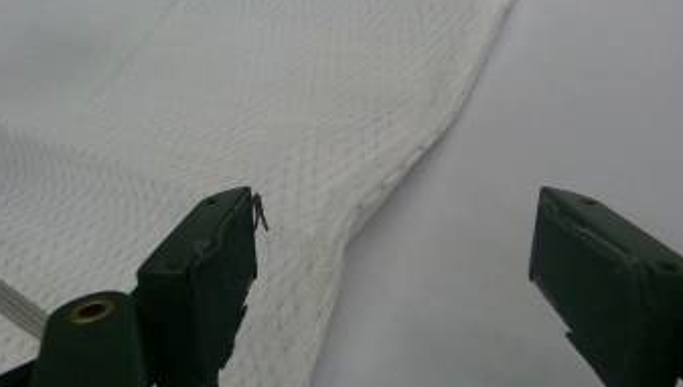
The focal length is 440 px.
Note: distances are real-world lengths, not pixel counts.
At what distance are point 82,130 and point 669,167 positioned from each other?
0.271 metres

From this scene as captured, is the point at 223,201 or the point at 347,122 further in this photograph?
the point at 347,122

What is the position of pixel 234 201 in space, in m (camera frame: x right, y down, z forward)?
(-0.022, 0.002, 0.091)

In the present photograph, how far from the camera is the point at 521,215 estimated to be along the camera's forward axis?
16.8 centimetres

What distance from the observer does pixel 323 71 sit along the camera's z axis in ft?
0.738

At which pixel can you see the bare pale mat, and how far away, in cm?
(637,80), 19.0 cm

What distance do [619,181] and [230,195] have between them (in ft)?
0.496

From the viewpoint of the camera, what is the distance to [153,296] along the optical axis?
0.221 ft

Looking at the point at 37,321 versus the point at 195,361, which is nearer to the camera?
the point at 195,361

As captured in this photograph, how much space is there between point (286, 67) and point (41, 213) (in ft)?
0.444

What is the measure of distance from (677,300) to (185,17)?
0.277 metres

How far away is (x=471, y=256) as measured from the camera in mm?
163

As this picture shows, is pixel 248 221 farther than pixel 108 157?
No

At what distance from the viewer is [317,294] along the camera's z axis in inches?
6.45

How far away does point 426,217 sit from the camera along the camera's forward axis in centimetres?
17.4

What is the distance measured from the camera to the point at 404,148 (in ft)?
0.629

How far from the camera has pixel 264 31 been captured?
0.249 metres

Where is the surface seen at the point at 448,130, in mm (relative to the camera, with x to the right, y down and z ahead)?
(47, -28, 193)
